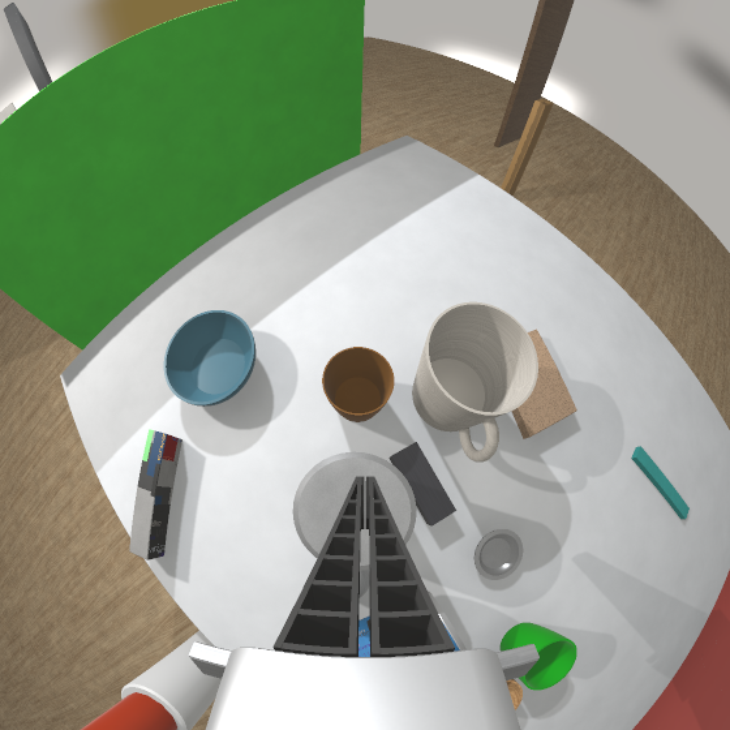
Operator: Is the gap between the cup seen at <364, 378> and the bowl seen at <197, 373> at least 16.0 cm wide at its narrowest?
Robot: nope
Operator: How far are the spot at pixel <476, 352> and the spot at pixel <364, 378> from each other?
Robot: 11.3 cm
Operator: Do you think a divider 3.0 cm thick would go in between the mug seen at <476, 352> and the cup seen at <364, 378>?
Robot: nope
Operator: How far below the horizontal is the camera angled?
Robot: 68 degrees
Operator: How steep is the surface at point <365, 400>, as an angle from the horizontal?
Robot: 0 degrees
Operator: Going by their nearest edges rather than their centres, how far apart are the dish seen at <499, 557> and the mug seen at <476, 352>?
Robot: 7.7 cm
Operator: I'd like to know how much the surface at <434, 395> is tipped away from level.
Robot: 87 degrees
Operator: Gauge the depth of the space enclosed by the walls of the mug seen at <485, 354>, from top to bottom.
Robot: 9.4 cm
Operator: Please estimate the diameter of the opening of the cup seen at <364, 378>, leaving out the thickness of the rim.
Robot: 5.6 cm
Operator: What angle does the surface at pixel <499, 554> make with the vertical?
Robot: 90 degrees
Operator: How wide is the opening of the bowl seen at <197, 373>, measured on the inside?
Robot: 9.6 cm
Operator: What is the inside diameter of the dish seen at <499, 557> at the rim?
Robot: 4.2 cm
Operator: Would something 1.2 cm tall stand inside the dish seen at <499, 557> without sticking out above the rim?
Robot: nope
